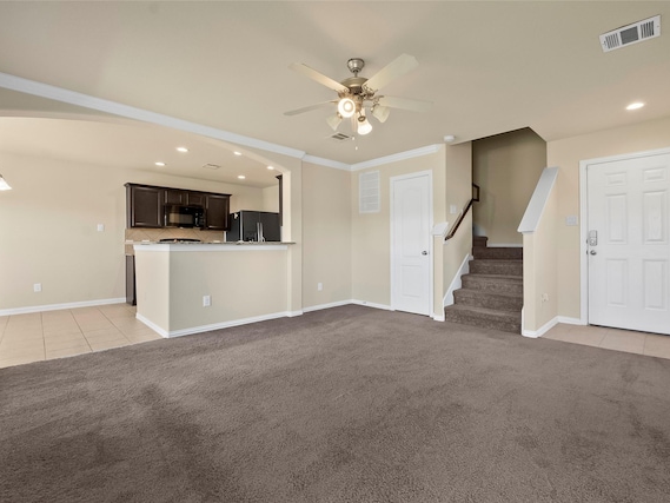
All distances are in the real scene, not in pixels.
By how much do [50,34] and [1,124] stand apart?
2754 millimetres

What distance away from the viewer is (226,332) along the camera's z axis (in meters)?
4.00

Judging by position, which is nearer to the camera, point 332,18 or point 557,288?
point 332,18

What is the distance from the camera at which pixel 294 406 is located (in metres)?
2.14

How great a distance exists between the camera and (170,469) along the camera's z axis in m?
1.56

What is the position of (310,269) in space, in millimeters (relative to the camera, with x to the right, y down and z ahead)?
(-395, 288, 5236)

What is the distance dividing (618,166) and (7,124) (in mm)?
7432

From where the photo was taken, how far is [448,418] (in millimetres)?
1959

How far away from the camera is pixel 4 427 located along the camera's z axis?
1966mm

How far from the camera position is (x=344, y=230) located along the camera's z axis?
5.75 meters

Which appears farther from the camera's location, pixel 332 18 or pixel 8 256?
pixel 8 256

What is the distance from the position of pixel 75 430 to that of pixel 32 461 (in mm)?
265

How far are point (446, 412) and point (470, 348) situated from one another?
4.61ft

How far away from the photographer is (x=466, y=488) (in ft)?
4.57

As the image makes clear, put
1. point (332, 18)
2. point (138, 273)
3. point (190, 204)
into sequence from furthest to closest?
point (190, 204), point (138, 273), point (332, 18)

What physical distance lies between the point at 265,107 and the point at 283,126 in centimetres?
53

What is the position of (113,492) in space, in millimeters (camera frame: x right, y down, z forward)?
(-959, 1049, 1420)

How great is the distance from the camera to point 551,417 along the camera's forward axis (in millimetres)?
1943

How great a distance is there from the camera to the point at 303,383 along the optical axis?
2.51 meters

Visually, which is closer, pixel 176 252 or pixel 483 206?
pixel 176 252

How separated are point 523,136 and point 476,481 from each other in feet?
18.4

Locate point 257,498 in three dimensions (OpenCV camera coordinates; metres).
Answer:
(-0.33, 1.05, 1.37)

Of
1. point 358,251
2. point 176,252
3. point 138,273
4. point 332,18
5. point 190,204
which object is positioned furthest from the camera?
point 190,204
